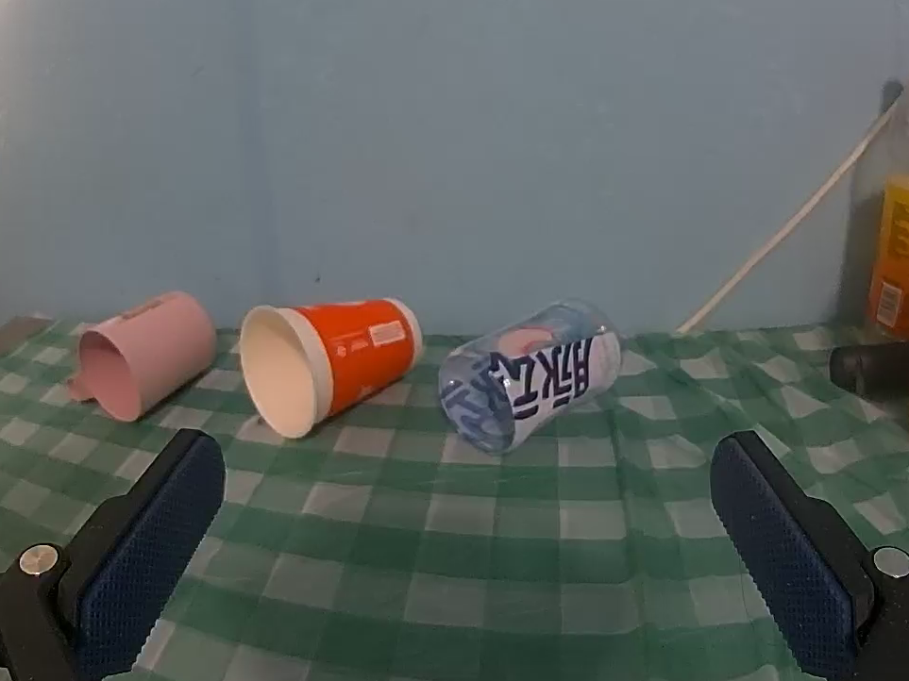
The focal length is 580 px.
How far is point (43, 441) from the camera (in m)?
0.333
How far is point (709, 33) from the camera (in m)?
0.405
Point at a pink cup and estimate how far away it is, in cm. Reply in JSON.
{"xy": [154, 348], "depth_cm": 36.9}
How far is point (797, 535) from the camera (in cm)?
7.2
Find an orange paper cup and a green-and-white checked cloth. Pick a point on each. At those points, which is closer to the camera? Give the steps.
Orange paper cup: pixel (311, 361), depth: about 33.2 cm
Green-and-white checked cloth: pixel (416, 659), depth: about 20.5 cm
Depths: 20.5 < 33.2
Closer: green-and-white checked cloth
